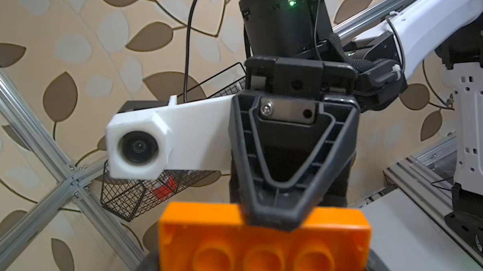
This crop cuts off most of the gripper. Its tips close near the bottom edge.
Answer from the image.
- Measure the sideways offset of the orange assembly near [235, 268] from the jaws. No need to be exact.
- left: 8 mm
